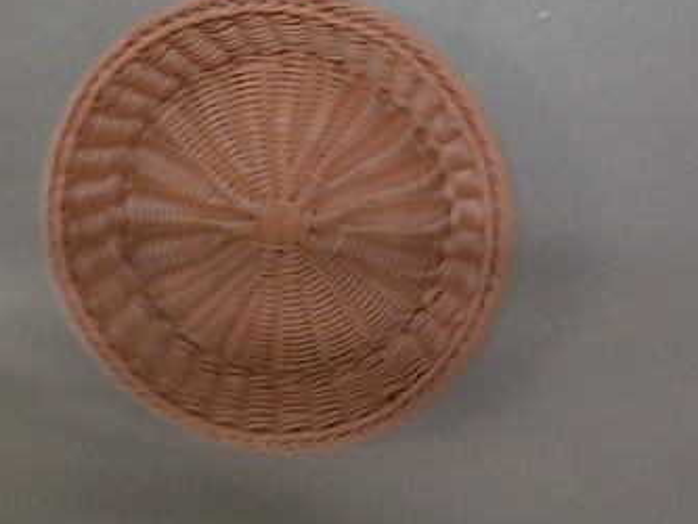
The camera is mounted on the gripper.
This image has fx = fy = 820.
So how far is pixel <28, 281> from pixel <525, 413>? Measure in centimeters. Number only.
36.6

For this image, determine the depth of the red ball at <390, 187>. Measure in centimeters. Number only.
Red ball not found

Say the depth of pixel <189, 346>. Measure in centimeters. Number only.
56.6

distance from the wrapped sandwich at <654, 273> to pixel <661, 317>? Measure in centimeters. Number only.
Not in view

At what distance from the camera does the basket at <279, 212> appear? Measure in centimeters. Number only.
54.3

